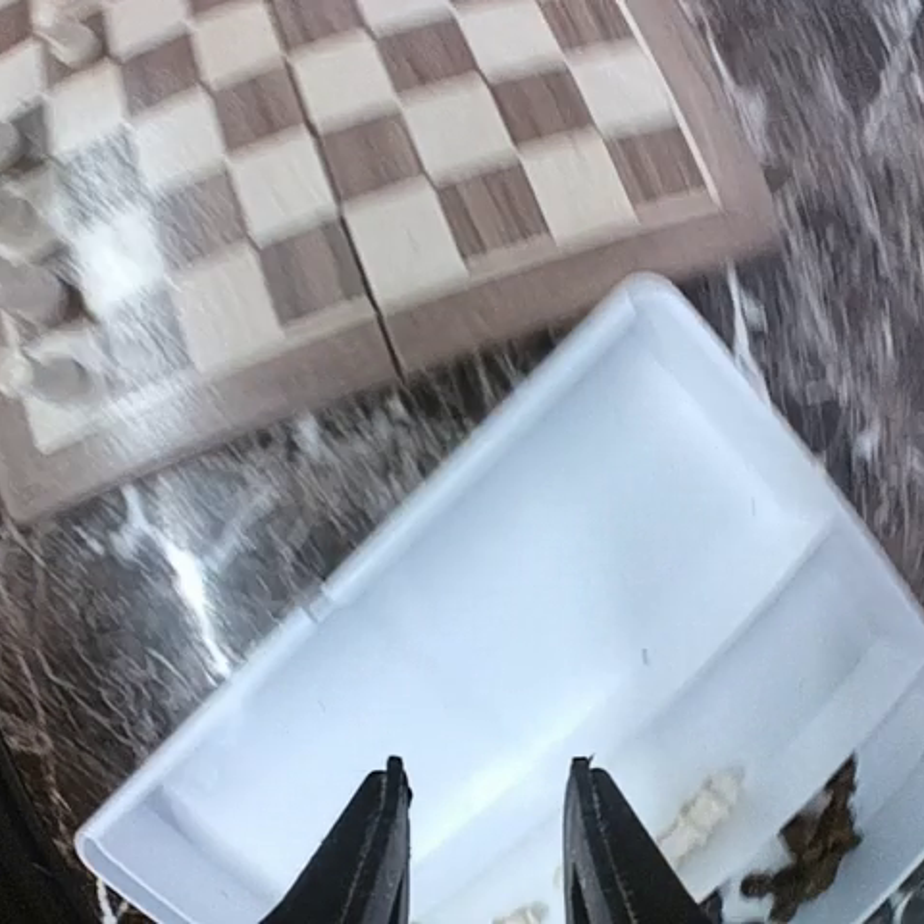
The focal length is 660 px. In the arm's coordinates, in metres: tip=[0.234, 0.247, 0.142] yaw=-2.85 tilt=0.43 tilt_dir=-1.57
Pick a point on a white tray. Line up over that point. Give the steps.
White tray: pixel (632, 578)
Going straight down, the gripper lands at: (440, 606)
Error right in the image ≈ 0.068 m
Error up in the image ≈ 0.007 m
Image right, in the arm's axes = (cos(yaw), sin(yaw)) = (cos(-2.85), sin(-2.85)) = (-0.958, -0.287)
Image up, in the arm's axes = (-sin(yaw), cos(yaw)) = (0.287, -0.958)
Move = error right * image right + error up * image up = 0.068 * (-0.958, -0.287) + 0.007 * (0.287, -0.958) = (-0.063, -0.026) m
New position = tip + move = (0.234, 0.247) + (-0.063, -0.026) = (0.171, 0.221) m
Distance to move = sqrt((-0.063)^2 + (-0.026)^2) = 0.068 m
Lined up before moving (within 0.02 m)? 0.068 >= 0.02, so no
